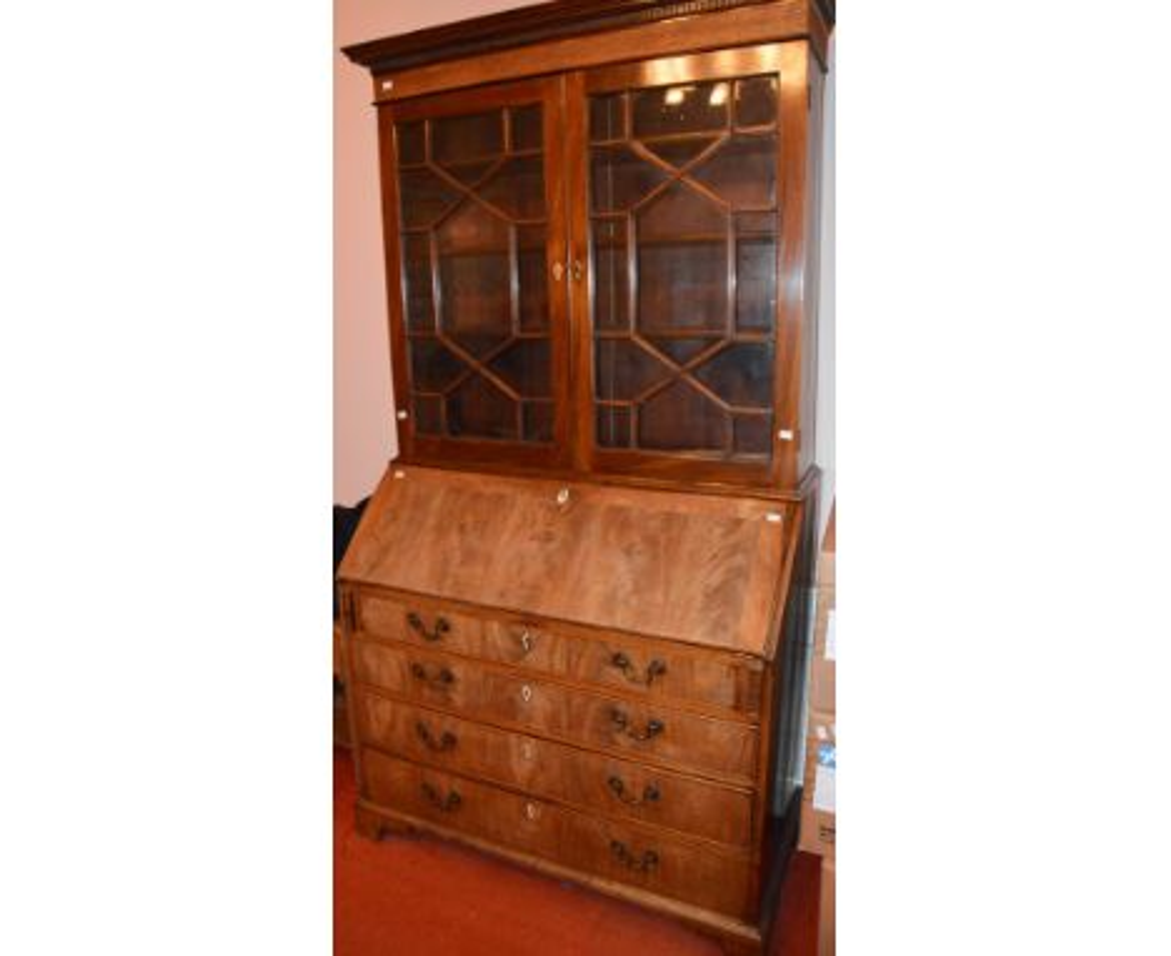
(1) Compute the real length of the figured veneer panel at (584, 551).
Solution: approximately 0.99 m
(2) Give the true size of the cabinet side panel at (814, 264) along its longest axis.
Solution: approximately 0.98 m
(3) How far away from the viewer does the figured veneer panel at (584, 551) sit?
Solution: approximately 2.37 m
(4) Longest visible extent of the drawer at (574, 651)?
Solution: approximately 0.95 m
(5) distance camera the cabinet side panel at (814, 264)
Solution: approximately 2.31 m
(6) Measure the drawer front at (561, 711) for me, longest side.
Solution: approximately 0.99 m
